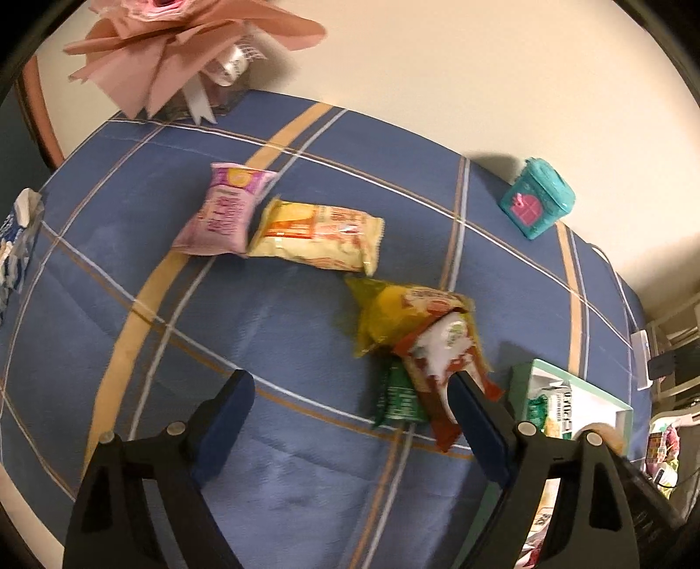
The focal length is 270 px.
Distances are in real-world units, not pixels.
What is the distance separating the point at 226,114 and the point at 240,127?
53 millimetres

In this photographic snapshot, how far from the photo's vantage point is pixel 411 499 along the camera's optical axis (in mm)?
158

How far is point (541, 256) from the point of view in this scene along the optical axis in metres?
0.293

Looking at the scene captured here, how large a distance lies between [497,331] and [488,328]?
11mm

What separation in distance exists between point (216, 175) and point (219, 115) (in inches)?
7.63

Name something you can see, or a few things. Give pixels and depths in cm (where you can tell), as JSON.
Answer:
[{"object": "pink bouquet", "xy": [184, 48]}, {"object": "teal toy box", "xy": [538, 206], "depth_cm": 26.0}, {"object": "tabletop", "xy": [271, 333], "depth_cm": 19.1}, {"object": "pale yellow packet", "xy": [320, 237], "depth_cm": 19.2}, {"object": "pink packet", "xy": [223, 212], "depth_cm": 18.7}]

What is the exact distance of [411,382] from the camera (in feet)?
0.572

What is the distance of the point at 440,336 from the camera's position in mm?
142

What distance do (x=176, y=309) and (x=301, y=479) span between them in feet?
0.517

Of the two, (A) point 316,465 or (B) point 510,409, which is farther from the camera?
(B) point 510,409

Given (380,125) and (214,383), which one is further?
(380,125)

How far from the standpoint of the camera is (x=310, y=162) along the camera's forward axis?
0.878 feet

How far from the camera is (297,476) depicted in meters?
0.153

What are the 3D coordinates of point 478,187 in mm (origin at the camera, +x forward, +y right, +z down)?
(316, 179, -155)

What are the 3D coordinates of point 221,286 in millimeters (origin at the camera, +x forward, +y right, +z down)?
(196, -101, -11)

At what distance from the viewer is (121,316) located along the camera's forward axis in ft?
0.544

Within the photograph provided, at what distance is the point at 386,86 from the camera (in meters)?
0.291

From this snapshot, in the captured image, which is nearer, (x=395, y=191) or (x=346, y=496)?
(x=346, y=496)
